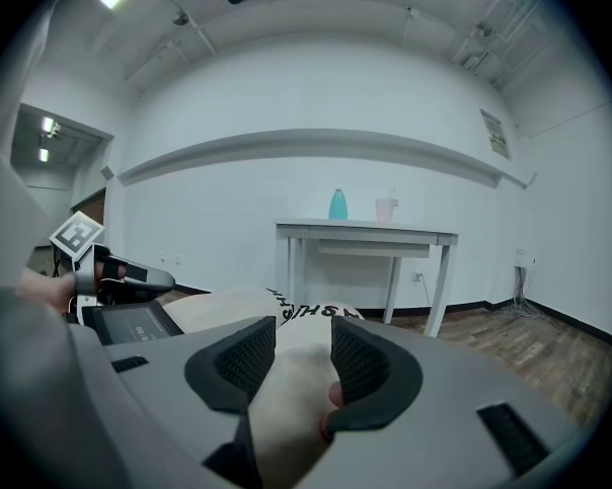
the depth at the spot at pixel (x=350, y=216)? -> 113.7 cm
Could you work out the distance between the spot at pixel (x=217, y=256) and the spot at pixel (x=373, y=275)? -> 136.0 cm
Which of the spot at pixel (x=217, y=256) and the spot at pixel (x=373, y=275) is at the greater distance from the camera? -> The spot at pixel (x=217, y=256)
What is the depth value of the spot at pixel (x=404, y=223)? -> 109.4 cm
Range to the spot at pixel (x=380, y=190)? -> 109.0 cm
What is the distance between the camera and the spot at pixel (x=429, y=162)? -> 100.9 cm
Tell me the distance from the camera to the spot at pixel (x=398, y=306). -> 115.0 cm
